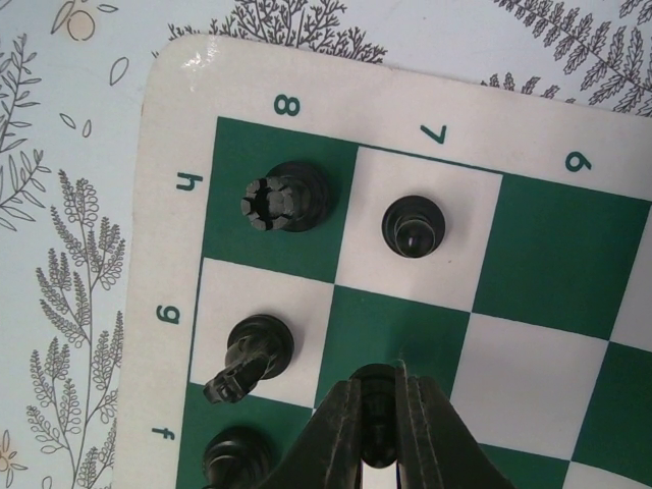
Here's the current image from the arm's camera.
In the wrist camera image, pointing straight at the rook located at (288,196) requires the gripper to move up.
Along the camera's viewing axis, the black pawn located at (377,392) is 9.1 cm out.
For the fingertips to be even with the knight located at (250,351), the arm must advance 1.1 cm.
Measured left/right from the fingertips, the rook located at (288,196) sits 2.0 cm left.
The TCP must translate sideways to align with the knight located at (250,351), by 3.3 cm left.
The left-right offset of the black pawn located at (377,392) with respect to the end effector is 0.2 cm left.
In the pointing direction, the distance still to close between the jaws and the board located at (555,245) is 3.1 cm.
Only counting the approach direction, the rook located at (288,196) is forward of the fingertip plane by 1.3 cm.
